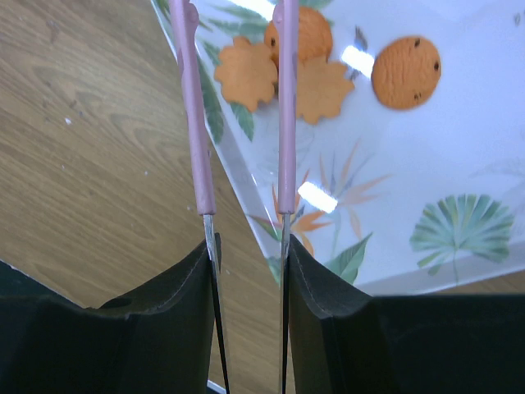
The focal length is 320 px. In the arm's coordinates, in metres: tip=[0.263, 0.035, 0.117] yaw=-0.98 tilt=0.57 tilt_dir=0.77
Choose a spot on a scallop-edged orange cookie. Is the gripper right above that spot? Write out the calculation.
Scallop-edged orange cookie: pixel (247, 75)
Going straight down, the gripper lands at: (271, 185)
Offset right in the image ≈ -0.013 m
Offset up in the image ≈ 0.076 m
Image right, in the arm's axes = (cos(yaw), sin(yaw)) = (cos(-0.98), sin(-0.98)) = (0.557, -0.830)
Image up, in the arm's axes = (-sin(yaw), cos(yaw)) = (0.830, 0.557)
Move = offset right · image right + offset up · image up = -0.013 · (0.557, -0.830) + 0.076 · (0.830, 0.557) = (0.056, 0.053) m
Target = tip + move = (0.263, 0.035) + (0.056, 0.053) = (0.319, 0.088) m
Length of the move = √(0.056² + 0.053²) = 0.077 m
Lined up (within 0.02 m)? 0.077 ≥ 0.02, so no
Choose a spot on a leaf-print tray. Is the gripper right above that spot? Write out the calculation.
Leaf-print tray: pixel (411, 196)
Going straight down, the gripper lands at: (271, 185)
Offset right in the image ≈ 0.101 m
Offset up in the image ≈ -0.007 m
Image right, in the arm's axes = (cos(yaw), sin(yaw)) = (cos(-0.98), sin(-0.98)) = (0.557, -0.830)
Image up, in the arm's axes = (-sin(yaw), cos(yaw)) = (0.830, 0.557)
Move = offset right · image right + offset up · image up = 0.101 · (0.557, -0.830) + (-0.007) · (0.830, 0.557) = (0.050, -0.088) m
Target = tip + move = (0.263, 0.035) + (0.050, -0.088) = (0.313, -0.053) m
Length of the move = √(0.050² + (-0.088)²) = 0.101 m
Lined up (within 0.02 m)? 0.101 ≥ 0.02, so no
